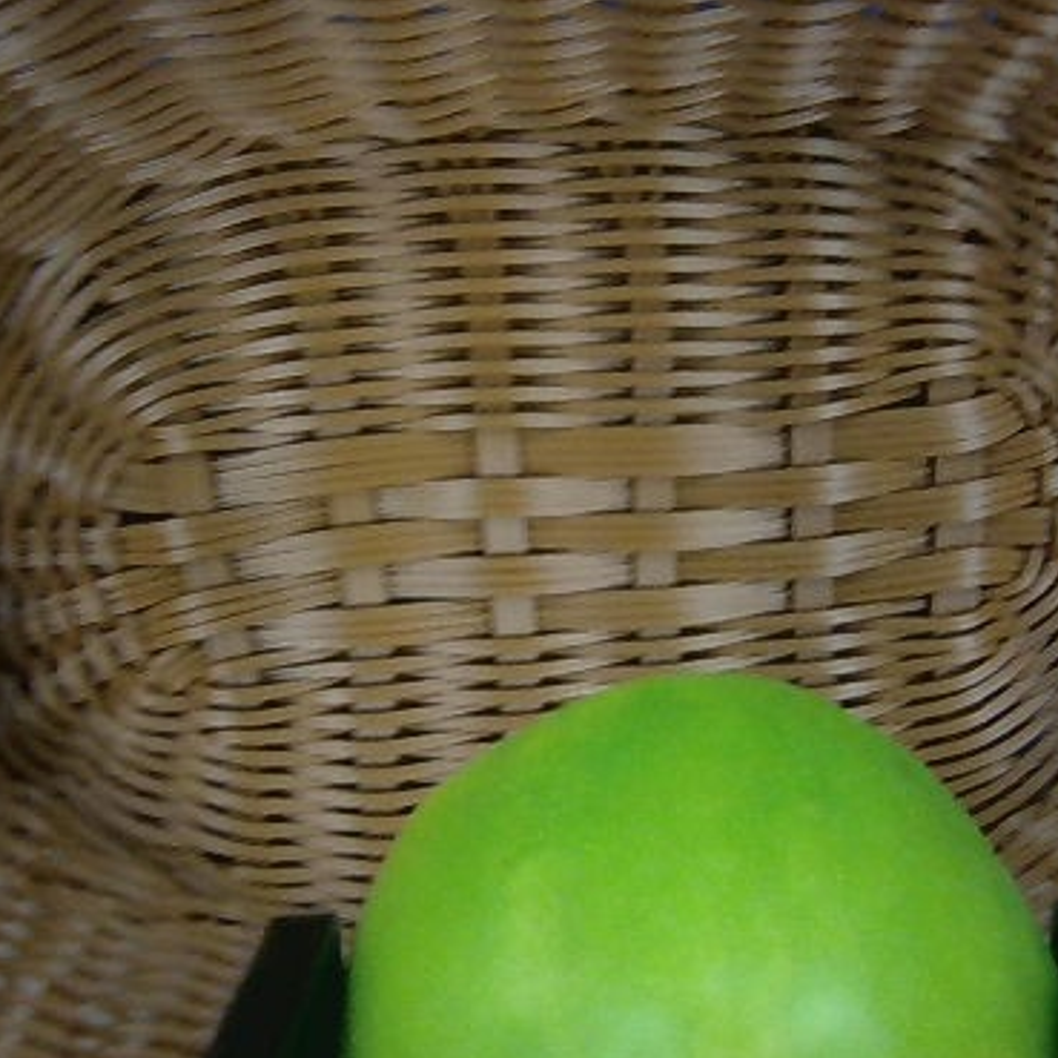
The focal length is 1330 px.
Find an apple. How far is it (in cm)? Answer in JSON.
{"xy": [695, 924], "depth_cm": 13.7}
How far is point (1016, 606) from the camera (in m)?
0.30
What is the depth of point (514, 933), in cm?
14.0
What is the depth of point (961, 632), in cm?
30.0
